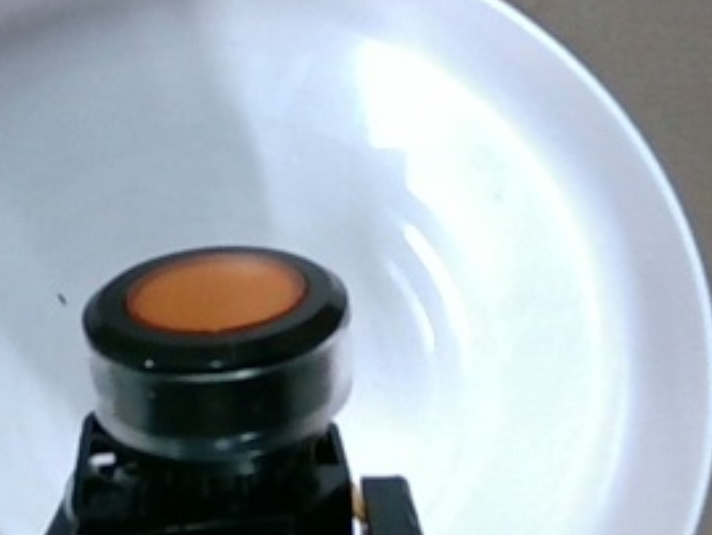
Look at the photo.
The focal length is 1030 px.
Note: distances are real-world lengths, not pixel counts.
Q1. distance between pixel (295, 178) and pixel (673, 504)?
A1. 9.5 centimetres

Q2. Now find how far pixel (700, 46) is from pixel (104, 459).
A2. 12.9 centimetres

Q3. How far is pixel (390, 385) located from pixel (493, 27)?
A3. 7.2 centimetres

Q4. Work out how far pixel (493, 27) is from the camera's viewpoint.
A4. 17.0 centimetres

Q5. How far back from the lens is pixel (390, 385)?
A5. 20.1 centimetres

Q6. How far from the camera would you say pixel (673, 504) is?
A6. 20.3 centimetres

